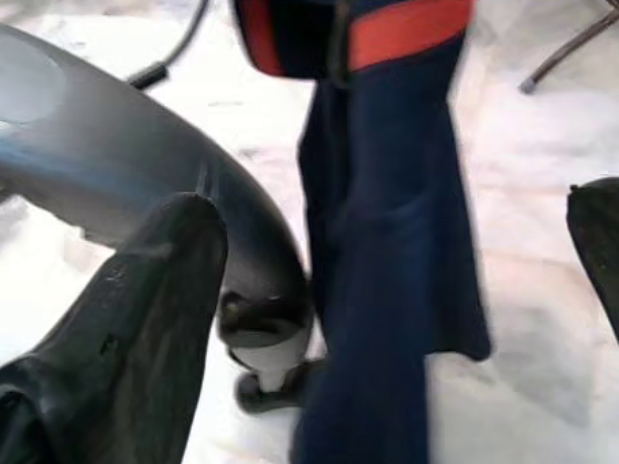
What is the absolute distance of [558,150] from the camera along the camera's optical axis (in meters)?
0.914

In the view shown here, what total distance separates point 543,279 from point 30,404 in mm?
861

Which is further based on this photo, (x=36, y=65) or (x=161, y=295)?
(x=36, y=65)

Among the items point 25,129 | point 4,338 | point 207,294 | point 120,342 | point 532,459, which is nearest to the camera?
point 120,342

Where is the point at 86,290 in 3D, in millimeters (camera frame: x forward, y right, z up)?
(73, -29, -7)

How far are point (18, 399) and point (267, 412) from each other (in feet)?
2.612

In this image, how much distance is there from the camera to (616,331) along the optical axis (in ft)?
0.295

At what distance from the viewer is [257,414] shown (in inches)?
32.32

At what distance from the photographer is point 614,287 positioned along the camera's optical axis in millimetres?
86

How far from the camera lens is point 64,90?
0.279 meters

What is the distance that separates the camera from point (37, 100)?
0.273 metres

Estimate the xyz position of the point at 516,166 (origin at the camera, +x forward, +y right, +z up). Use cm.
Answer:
(92.0, 36.1, 11.3)

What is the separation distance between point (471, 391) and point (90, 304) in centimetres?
77.9

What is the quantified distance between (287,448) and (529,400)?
345 mm

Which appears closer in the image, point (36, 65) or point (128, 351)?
point (128, 351)

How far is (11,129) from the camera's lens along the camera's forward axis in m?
0.267

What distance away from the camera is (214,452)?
2.656 feet

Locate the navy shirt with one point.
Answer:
(367, 279)
